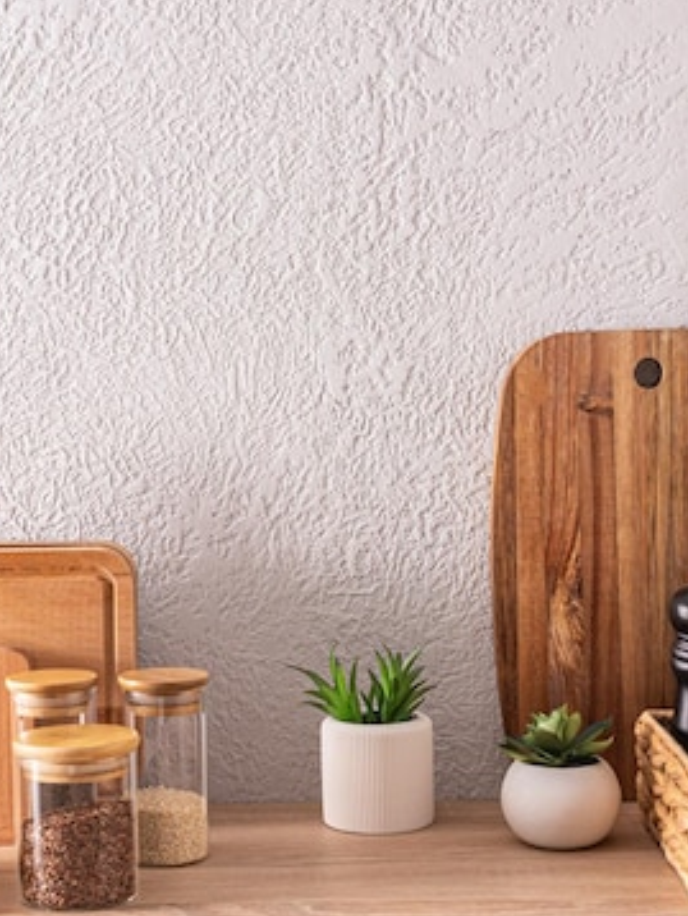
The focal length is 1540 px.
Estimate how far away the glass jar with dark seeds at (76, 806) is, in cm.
100.7
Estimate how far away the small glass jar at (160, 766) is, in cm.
113.9
